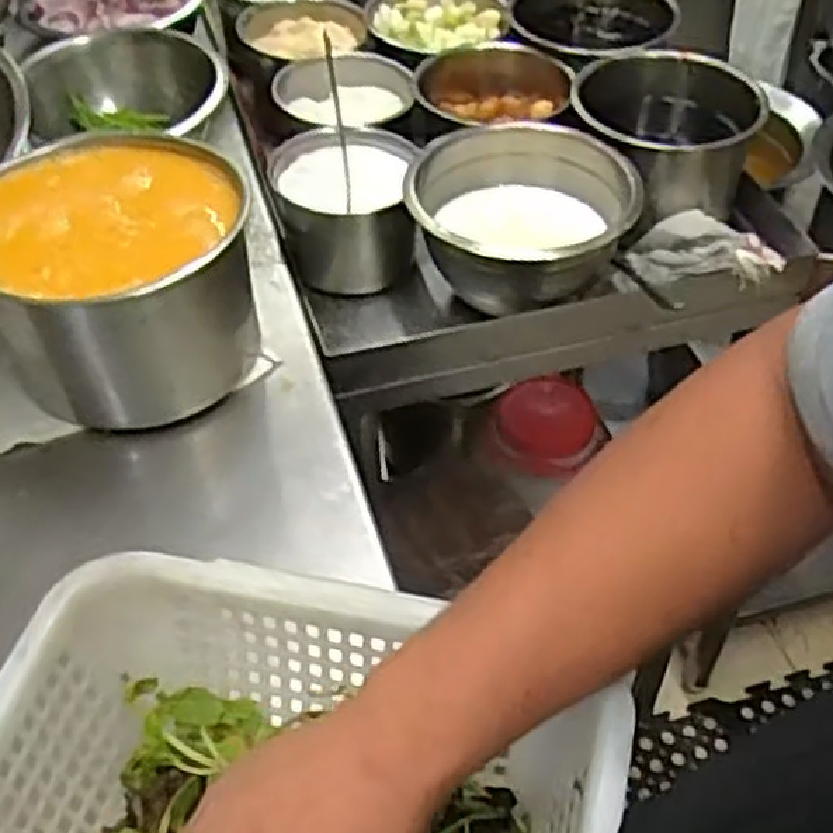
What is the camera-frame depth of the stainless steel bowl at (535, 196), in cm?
78.5
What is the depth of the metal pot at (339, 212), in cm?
81.4
